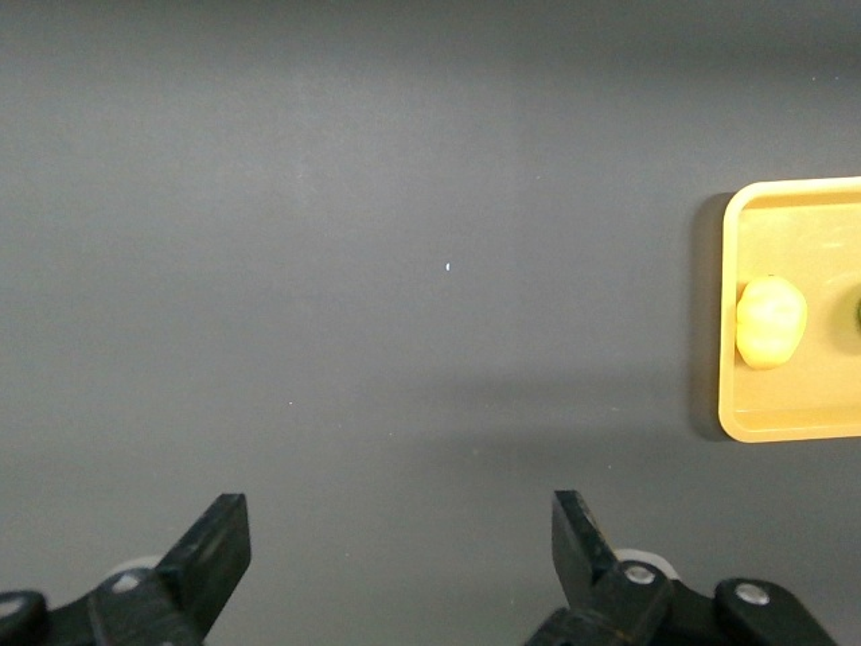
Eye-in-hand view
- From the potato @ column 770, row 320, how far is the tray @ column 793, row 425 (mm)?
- 131 millimeters
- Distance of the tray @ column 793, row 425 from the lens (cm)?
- 53.4 centimeters
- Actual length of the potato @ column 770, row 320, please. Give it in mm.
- 88 millimeters
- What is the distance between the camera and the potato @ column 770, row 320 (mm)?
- 484 millimeters
